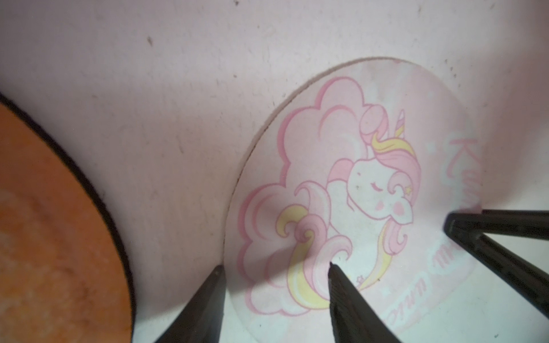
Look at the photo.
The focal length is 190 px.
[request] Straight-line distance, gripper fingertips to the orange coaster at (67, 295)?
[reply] My estimate: 82 mm.
